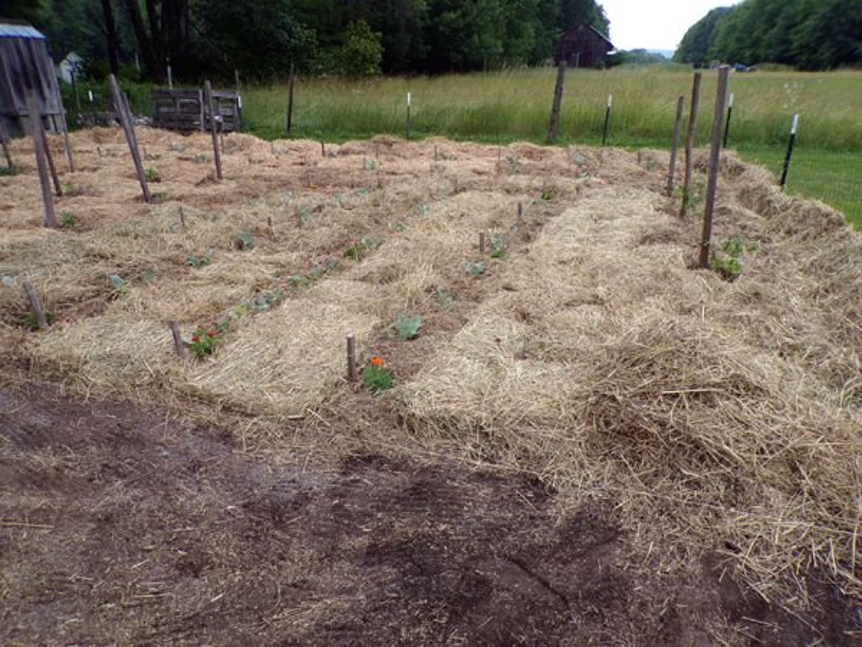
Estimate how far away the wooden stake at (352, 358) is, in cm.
336.5
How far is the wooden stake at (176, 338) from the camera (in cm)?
359.8
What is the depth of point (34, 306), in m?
4.004
